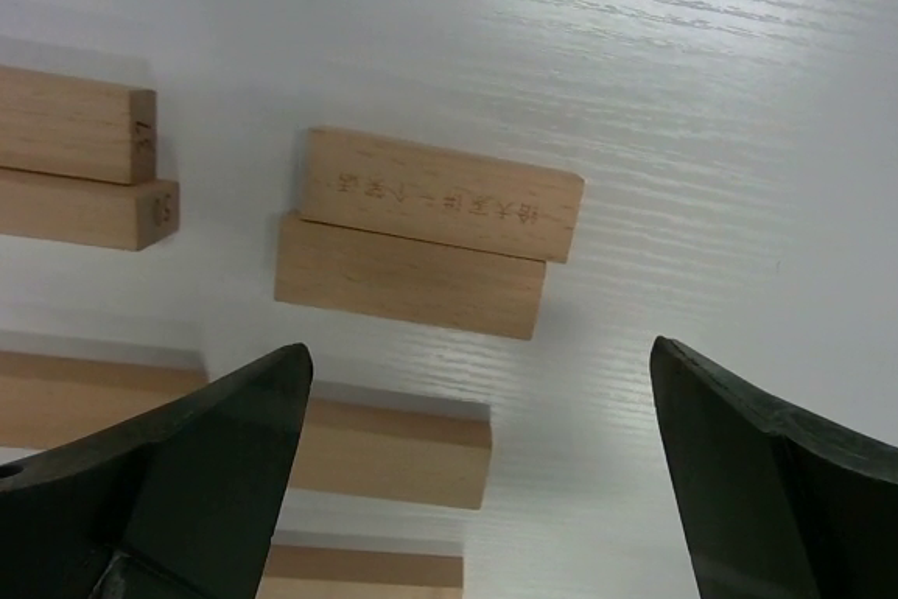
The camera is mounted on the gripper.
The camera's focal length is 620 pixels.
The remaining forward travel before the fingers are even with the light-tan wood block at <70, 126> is 4.9 cm.
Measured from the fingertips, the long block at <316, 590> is 11.9 cm away.
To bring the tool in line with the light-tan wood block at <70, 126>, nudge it left.
